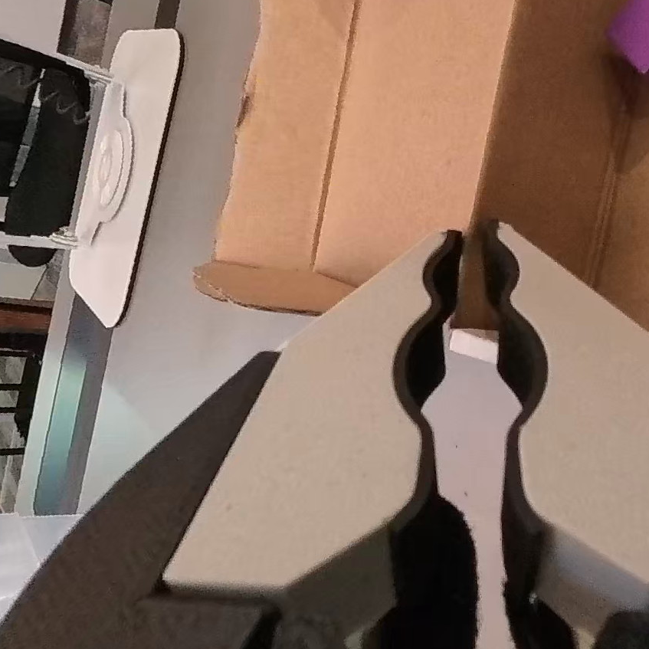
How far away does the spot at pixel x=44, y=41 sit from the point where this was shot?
Roughly 4.298 metres.
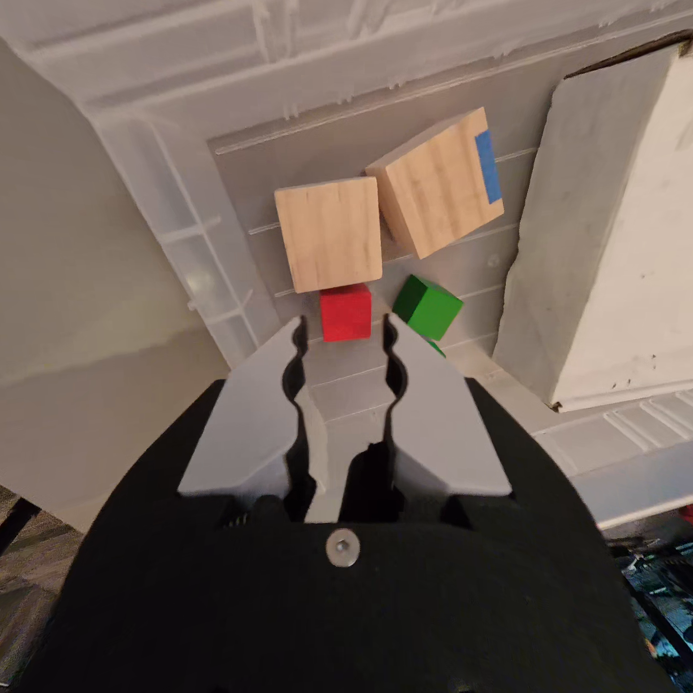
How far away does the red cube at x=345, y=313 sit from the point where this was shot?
Roughly 0.144 metres.
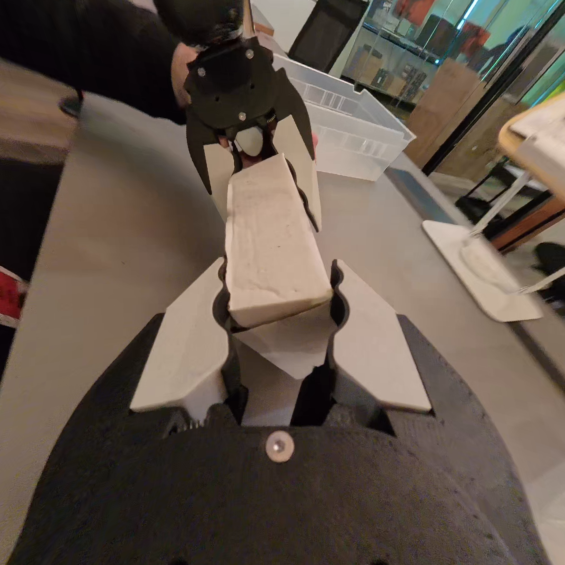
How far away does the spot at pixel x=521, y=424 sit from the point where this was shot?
Roughly 0.272 metres.
